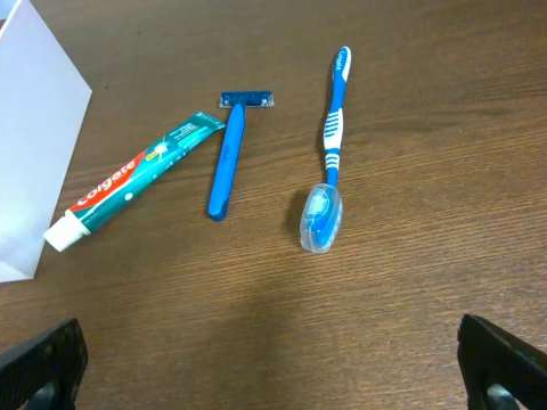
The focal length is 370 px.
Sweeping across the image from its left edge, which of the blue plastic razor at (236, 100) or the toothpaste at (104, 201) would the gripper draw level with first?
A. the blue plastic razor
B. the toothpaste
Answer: B. the toothpaste
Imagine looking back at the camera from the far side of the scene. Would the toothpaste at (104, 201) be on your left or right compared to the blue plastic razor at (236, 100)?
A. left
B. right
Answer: B. right
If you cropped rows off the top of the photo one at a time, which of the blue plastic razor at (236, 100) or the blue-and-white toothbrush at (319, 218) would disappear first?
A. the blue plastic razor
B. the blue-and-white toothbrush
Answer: A. the blue plastic razor
